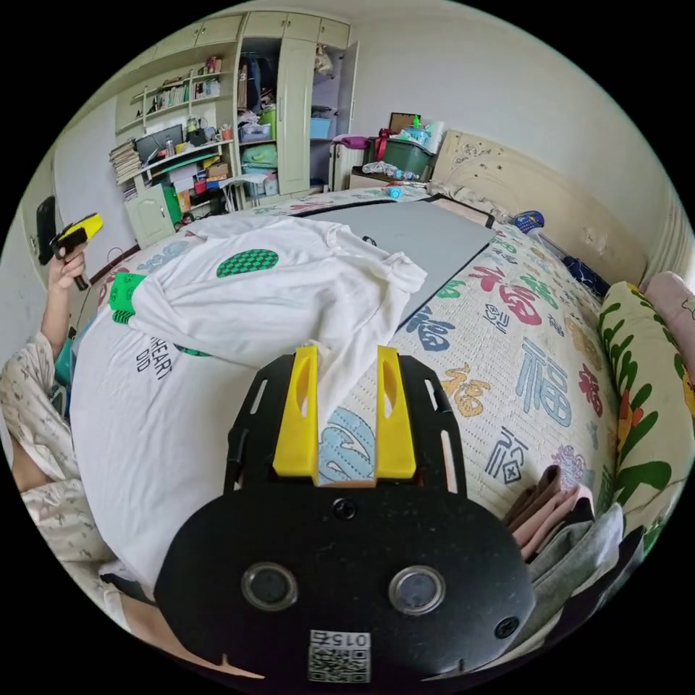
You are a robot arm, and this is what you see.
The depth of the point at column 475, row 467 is 20 cm.
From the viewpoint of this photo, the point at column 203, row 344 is 27 cm away.
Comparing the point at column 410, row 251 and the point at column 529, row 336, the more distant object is the point at column 410, row 251.
